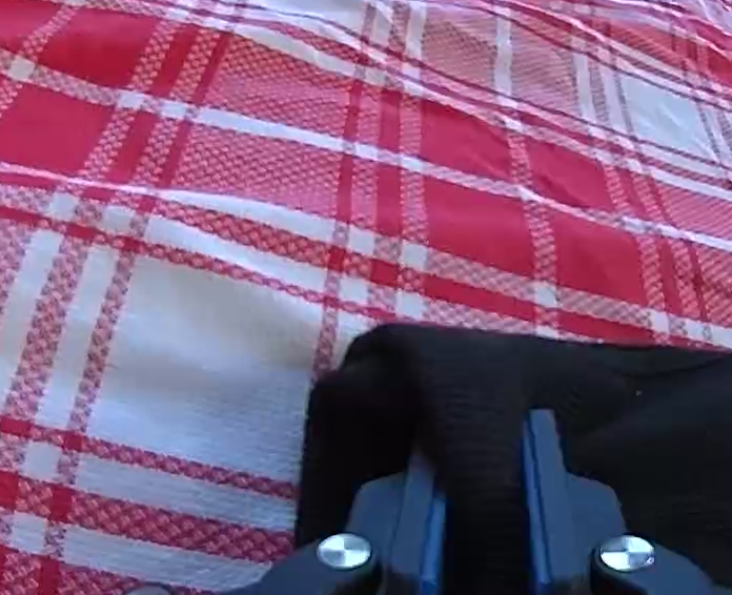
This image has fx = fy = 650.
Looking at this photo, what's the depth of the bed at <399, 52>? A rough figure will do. about 22 cm
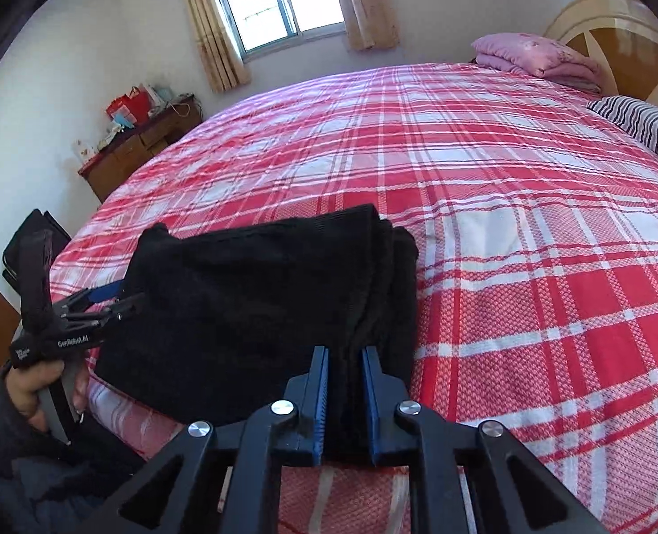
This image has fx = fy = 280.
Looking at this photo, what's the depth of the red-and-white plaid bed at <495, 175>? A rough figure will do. about 22 cm
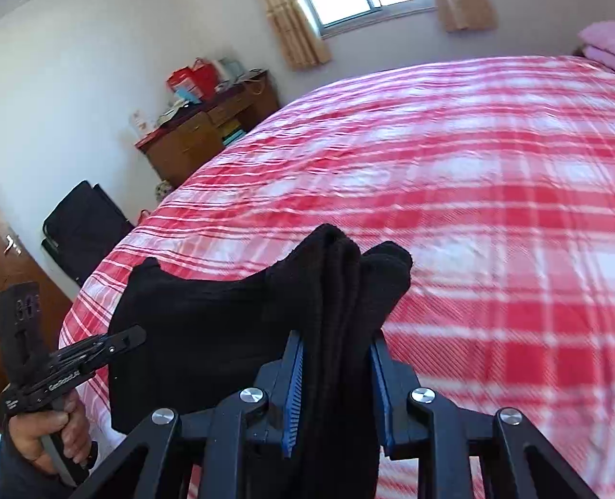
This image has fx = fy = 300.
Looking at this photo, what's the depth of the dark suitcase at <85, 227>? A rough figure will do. about 164 cm
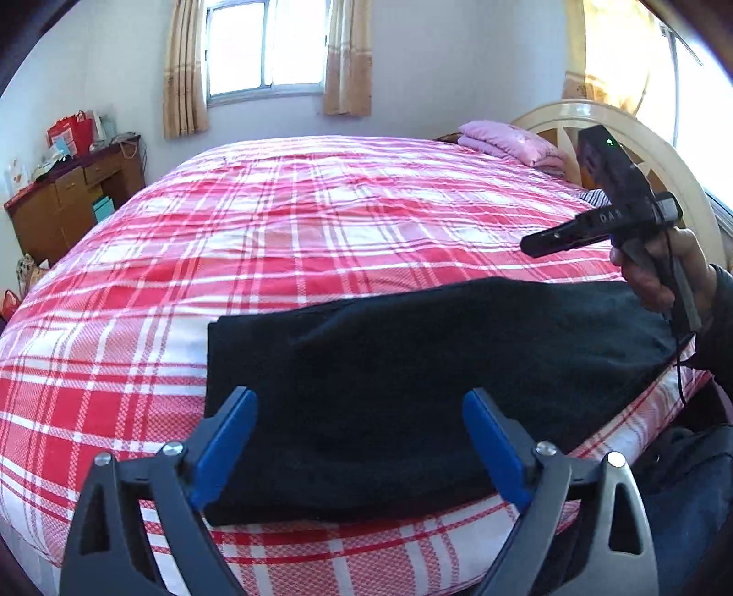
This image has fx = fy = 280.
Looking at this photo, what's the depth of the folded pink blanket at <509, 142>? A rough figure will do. about 106 cm
